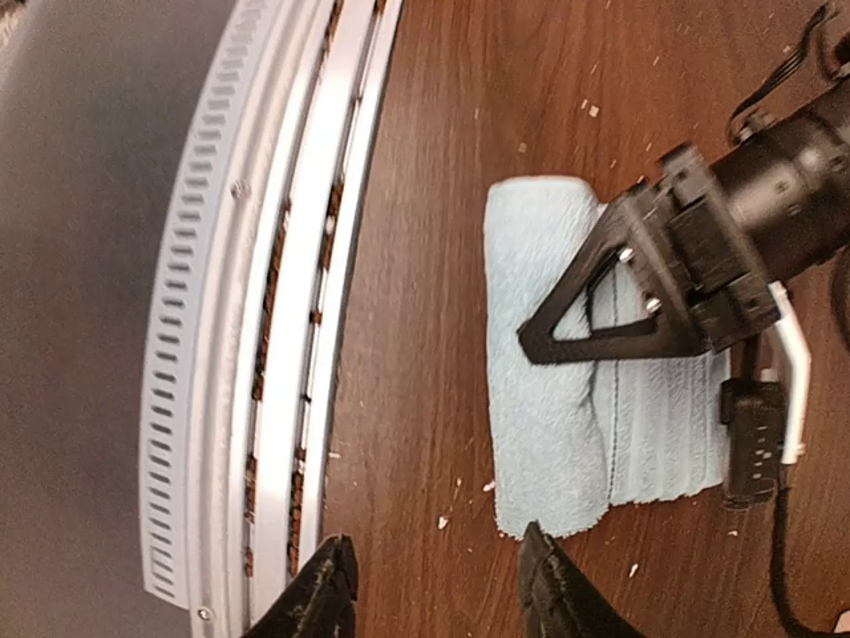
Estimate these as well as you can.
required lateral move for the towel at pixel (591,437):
right
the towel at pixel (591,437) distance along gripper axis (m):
0.097
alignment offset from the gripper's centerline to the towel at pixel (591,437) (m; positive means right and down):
0.073, 0.045
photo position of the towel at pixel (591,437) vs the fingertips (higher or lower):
higher
